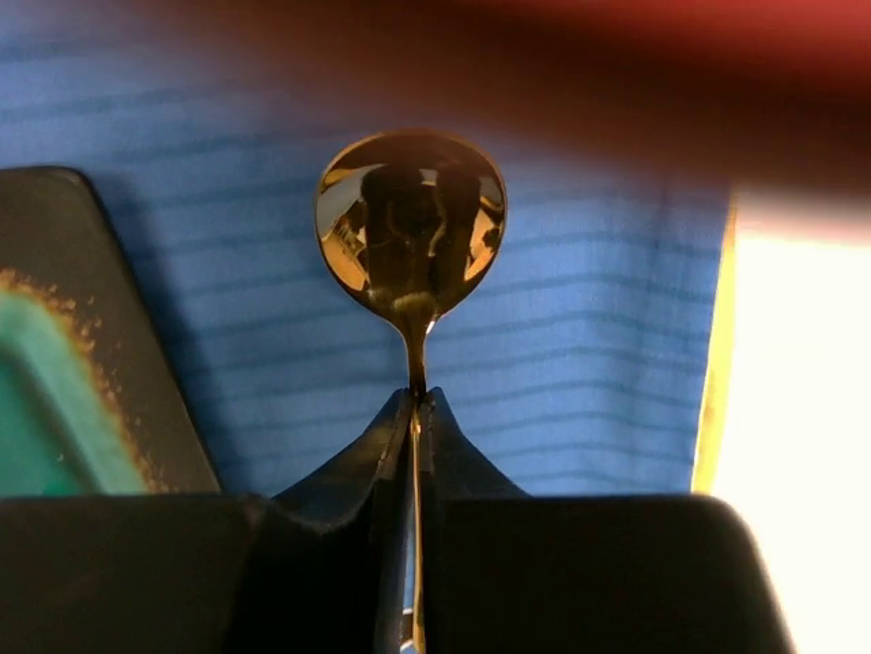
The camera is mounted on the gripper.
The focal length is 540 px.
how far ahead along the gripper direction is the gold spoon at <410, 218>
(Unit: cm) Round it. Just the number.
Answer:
1
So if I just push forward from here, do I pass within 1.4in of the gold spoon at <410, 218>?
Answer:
Nope.
